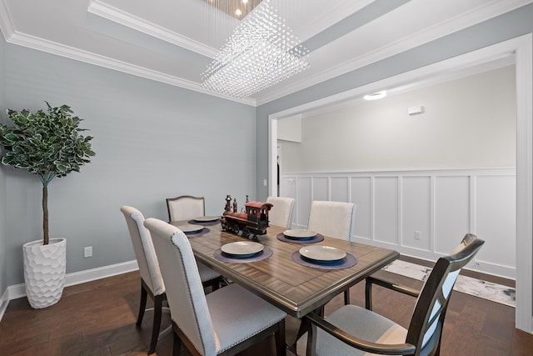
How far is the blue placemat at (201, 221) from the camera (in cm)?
238.4
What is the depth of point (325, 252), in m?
1.341
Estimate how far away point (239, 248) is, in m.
1.419
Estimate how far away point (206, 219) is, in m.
2.451
